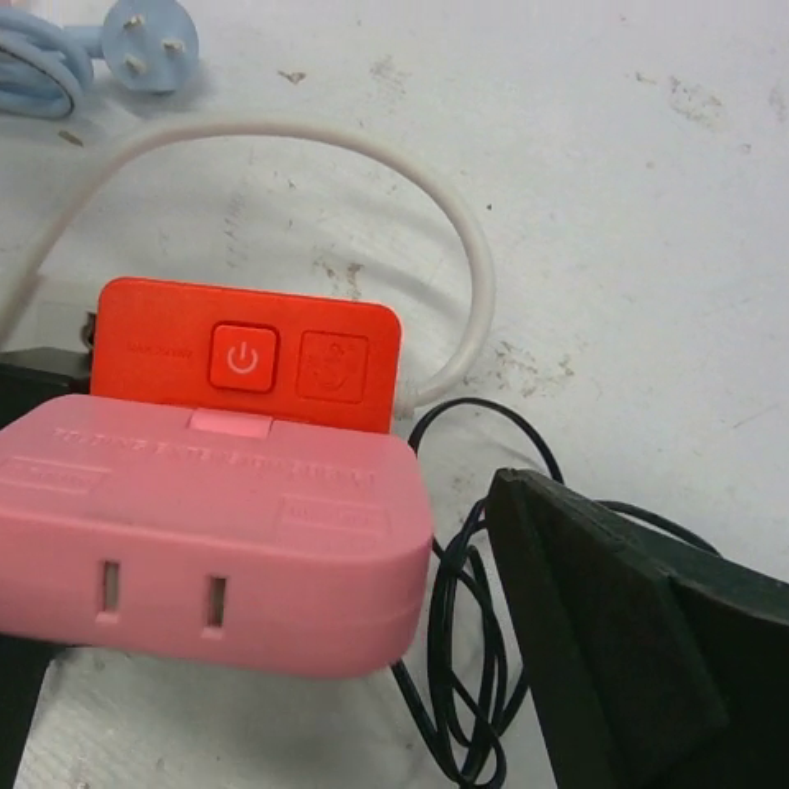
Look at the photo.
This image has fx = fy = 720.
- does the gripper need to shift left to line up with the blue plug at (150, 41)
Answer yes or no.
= Yes.
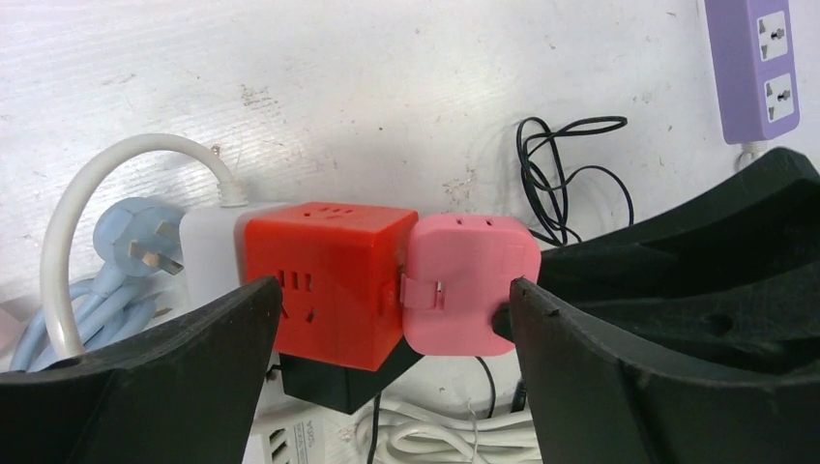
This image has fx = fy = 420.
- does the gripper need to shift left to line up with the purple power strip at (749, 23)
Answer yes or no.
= No.
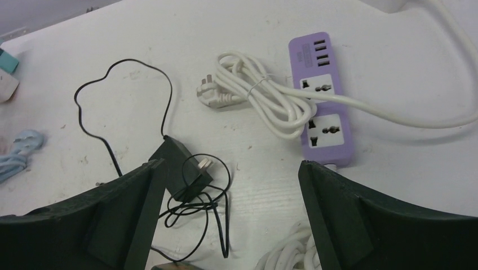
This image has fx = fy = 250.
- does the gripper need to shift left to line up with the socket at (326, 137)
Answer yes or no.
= No.
